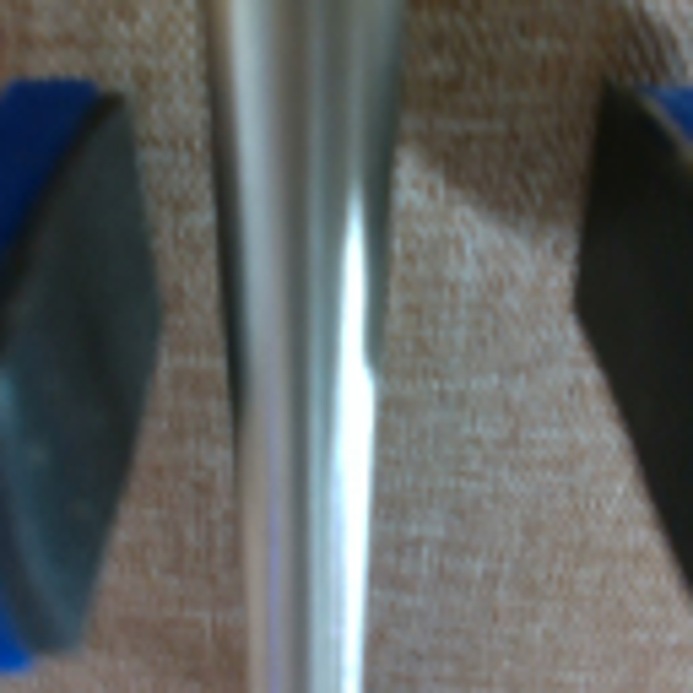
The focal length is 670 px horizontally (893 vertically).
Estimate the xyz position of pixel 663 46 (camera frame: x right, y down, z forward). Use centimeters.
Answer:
(3.3, -2.3, 7.0)

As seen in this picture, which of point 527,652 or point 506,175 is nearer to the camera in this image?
point 506,175

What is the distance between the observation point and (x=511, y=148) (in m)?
0.075

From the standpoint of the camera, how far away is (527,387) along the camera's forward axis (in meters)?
0.088

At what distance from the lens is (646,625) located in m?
0.106

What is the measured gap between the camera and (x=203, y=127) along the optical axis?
0.075 m

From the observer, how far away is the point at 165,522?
0.098 metres

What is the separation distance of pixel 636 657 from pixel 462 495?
0.040 metres

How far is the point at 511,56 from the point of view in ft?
0.234

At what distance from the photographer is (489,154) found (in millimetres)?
75

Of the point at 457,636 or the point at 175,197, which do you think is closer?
the point at 175,197

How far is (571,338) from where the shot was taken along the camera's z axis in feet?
0.278

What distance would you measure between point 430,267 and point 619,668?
65mm

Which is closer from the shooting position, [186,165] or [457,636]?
[186,165]

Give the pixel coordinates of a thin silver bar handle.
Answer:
[305, 354]

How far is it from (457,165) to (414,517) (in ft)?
0.134

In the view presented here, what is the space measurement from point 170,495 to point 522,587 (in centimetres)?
5.4

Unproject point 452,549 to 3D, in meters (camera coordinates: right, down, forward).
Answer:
(0.016, 0.023, 0.100)
